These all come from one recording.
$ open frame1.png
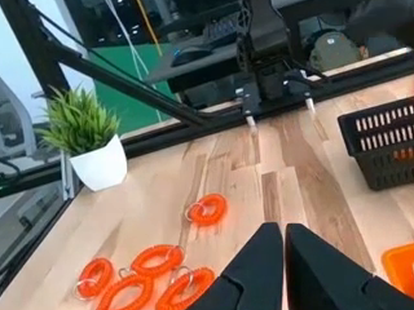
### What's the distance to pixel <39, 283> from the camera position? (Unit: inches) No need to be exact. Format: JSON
{"estimate_in": 20}

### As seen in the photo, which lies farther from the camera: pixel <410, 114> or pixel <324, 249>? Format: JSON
{"estimate": "pixel <410, 114>"}

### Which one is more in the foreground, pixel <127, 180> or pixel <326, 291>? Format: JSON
{"estimate": "pixel <326, 291>"}

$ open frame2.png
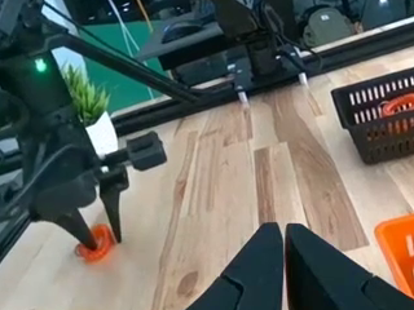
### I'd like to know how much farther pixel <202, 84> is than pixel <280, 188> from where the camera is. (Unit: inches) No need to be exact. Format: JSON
{"estimate_in": 17}

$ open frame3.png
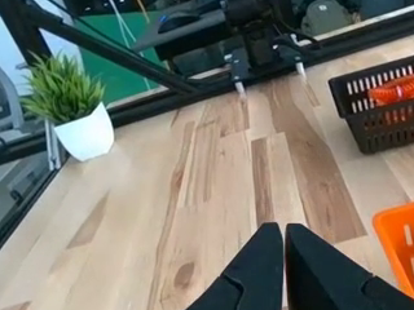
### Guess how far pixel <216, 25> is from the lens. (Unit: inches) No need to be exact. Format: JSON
{"estimate_in": 43}

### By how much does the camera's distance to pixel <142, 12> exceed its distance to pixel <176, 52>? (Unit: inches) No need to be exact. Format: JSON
{"estimate_in": 104}

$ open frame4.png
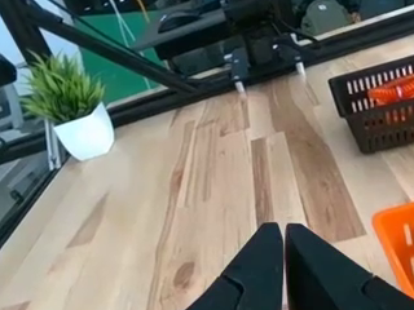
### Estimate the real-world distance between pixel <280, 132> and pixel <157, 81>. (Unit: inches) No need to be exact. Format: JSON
{"estimate_in": 12}

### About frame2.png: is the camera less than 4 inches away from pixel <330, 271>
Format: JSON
{"estimate": true}

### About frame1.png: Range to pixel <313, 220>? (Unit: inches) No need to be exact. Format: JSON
{"estimate_in": 16}

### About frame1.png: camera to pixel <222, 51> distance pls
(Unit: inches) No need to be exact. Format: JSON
{"estimate_in": 45}

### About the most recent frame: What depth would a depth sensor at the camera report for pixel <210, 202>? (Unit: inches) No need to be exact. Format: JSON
{"estimate_in": 18}

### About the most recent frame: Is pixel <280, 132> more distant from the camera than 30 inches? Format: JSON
{"estimate": false}

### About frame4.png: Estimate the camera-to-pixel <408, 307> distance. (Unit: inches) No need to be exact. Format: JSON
{"estimate_in": 2}

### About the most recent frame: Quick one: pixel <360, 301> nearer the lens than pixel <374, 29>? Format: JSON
{"estimate": true}

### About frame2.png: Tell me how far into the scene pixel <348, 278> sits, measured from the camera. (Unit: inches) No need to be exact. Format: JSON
{"estimate_in": 3}

